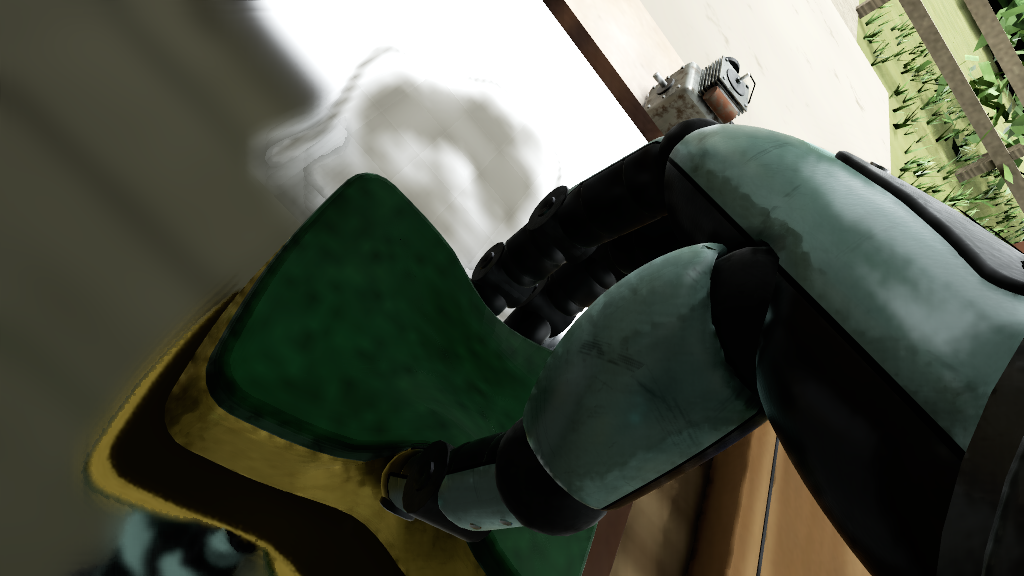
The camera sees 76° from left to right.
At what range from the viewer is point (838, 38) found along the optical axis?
4984 millimetres

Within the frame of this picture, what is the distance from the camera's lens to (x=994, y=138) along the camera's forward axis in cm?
626.5

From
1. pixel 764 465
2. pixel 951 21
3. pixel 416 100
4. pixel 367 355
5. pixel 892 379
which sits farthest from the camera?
pixel 951 21

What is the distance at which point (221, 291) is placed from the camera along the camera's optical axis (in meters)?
0.17

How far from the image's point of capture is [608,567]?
228 millimetres

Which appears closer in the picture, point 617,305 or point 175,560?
point 617,305

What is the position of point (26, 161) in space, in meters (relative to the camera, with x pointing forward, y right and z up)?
(0.150, -0.111, 0.029)

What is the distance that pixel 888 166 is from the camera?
178.67 inches

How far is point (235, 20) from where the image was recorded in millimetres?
205

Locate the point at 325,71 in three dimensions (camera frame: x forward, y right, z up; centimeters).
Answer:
(22.2, -6.3, 7.4)

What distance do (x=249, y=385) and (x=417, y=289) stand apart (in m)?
0.04

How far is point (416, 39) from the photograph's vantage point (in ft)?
0.86

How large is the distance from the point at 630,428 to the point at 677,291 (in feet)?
0.06

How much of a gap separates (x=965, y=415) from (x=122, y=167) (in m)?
0.18

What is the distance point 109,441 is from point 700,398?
0.421 ft

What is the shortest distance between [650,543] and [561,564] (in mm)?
154

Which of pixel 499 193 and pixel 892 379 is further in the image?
pixel 499 193

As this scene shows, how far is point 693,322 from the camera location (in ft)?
0.25

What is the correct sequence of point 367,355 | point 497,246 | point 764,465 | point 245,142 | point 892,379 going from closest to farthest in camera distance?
point 892,379 < point 367,355 < point 497,246 < point 245,142 < point 764,465

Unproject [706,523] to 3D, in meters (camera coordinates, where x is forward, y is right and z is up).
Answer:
(0.303, 0.090, -0.109)

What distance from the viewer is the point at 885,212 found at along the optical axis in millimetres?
71

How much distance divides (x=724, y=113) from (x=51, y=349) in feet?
7.04

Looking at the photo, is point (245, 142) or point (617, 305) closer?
point (617, 305)
